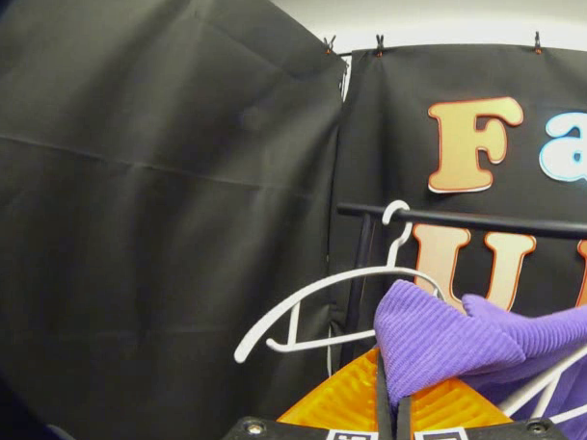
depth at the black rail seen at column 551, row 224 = 8.1 in
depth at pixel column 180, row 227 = 24.7 in
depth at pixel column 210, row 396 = 24.6 in
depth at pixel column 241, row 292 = 28.5 in
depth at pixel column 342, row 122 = 39.7 in
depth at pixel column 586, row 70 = 19.1 in
